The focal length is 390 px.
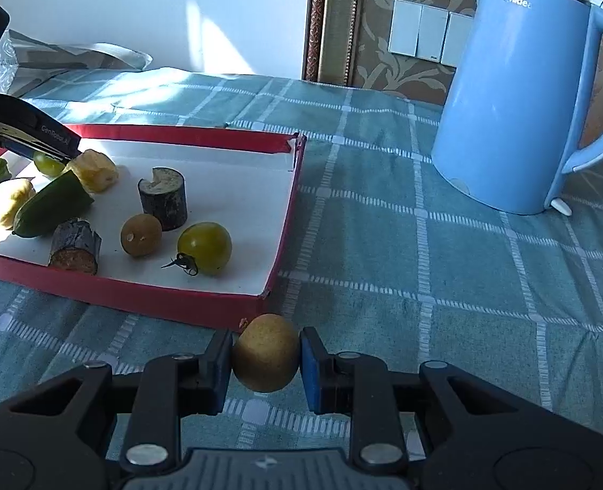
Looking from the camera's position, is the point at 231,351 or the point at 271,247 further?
the point at 271,247

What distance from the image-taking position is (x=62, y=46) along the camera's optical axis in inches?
21.28

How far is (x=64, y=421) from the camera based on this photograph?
2.26 inches

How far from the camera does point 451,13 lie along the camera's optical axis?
0.513 metres

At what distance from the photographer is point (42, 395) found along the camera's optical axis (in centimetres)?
6.7

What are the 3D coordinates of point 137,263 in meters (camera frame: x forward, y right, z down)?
(0.259, -0.112, 0.013)

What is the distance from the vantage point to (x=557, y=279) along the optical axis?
0.295 metres

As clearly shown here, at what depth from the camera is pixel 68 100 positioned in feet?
1.568

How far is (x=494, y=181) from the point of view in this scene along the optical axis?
35.4cm

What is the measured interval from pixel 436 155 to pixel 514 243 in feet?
0.435

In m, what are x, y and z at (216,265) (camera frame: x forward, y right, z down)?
(0.244, -0.053, 0.012)

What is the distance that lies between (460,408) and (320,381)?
3.7cm

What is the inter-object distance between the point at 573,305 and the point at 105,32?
91.4cm

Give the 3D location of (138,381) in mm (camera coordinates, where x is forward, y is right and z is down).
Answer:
(83, -37, 32)

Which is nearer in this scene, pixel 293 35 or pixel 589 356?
pixel 589 356

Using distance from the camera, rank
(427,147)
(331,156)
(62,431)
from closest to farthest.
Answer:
1. (62,431)
2. (331,156)
3. (427,147)

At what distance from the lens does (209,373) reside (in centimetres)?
9.3

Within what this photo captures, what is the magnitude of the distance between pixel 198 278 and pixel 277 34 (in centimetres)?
57.3

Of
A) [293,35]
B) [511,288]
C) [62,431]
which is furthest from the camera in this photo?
[293,35]

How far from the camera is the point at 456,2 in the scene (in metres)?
0.506

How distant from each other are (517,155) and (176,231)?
1.023 ft

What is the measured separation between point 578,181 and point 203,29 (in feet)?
2.275

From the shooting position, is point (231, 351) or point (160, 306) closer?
point (231, 351)
